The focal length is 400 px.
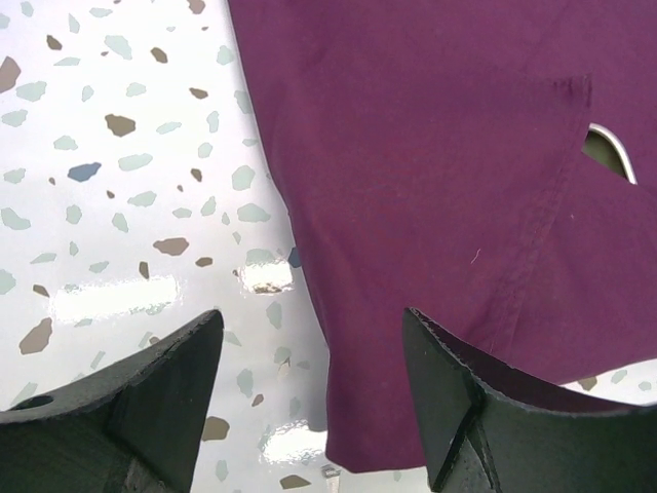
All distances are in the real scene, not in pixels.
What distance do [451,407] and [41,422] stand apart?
0.079 meters

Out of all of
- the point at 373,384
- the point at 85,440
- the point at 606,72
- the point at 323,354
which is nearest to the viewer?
the point at 85,440

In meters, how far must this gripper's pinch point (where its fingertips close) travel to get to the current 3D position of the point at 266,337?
0.115

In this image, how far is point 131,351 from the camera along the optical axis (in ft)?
0.774

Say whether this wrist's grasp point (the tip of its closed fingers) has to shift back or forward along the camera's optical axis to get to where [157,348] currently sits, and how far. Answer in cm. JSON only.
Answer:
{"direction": "back", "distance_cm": 4.3}

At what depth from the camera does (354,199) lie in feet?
0.764

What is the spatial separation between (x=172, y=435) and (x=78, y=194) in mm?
205

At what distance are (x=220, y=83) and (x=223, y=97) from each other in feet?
0.035

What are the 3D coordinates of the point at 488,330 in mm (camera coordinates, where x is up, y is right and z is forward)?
(-47, 89, 232)

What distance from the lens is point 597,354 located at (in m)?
0.246

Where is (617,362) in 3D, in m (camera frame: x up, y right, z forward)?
(-0.072, 0.180, 0.253)

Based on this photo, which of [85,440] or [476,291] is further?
[476,291]

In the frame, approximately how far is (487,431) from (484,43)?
347 mm

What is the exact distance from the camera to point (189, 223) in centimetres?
25.7

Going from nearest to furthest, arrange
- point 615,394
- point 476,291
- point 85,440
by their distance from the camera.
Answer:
point 85,440 < point 476,291 < point 615,394

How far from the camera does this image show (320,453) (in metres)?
0.247

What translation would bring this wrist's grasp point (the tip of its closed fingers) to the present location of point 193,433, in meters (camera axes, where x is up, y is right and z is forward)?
(-0.029, -0.033, -0.034)

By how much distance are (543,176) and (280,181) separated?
172mm

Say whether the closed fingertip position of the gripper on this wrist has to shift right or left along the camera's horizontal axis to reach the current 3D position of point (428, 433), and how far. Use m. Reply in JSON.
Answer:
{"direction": "right", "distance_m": 0.035}

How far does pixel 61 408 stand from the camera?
68 mm

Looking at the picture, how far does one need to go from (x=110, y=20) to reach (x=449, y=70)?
0.805 feet

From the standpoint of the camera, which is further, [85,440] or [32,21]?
[32,21]

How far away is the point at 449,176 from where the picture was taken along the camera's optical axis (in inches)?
9.82

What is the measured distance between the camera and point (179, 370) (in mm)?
105

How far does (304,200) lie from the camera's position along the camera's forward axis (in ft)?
0.755

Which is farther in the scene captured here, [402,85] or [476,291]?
[402,85]

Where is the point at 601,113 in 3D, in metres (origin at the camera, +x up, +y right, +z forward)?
(0.120, 0.233, 0.347)
